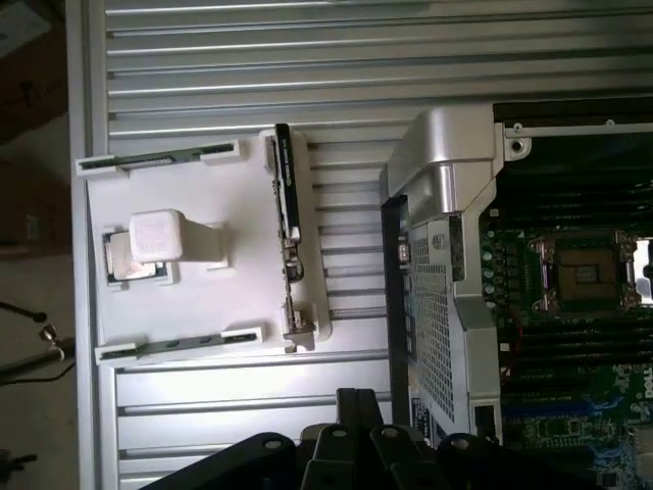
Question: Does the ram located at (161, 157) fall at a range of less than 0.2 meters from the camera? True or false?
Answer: False.

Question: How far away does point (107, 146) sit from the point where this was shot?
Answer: 0.382 meters or so.

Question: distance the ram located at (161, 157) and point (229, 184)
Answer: Around 0.062 meters, point to point.

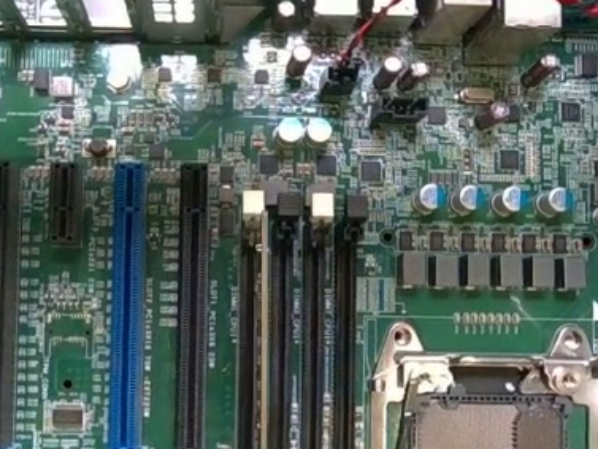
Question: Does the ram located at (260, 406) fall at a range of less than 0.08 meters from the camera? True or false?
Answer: False.

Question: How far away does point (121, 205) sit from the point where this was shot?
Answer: 0.191 meters or so.

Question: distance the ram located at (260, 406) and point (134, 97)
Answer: Around 0.109 meters, point to point.

